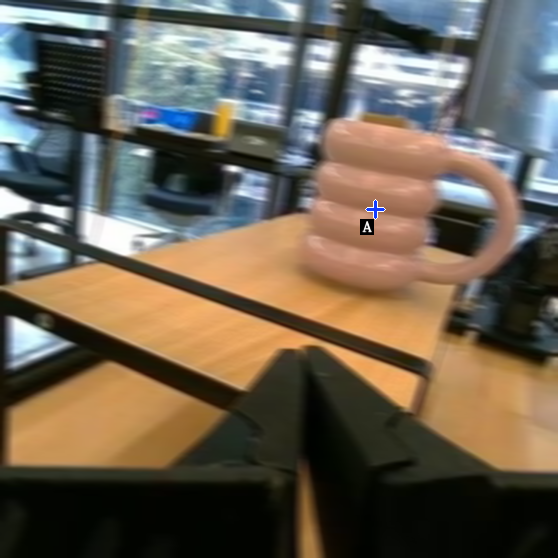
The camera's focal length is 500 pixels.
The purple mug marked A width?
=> 124 mm
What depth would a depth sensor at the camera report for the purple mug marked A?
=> 308 mm
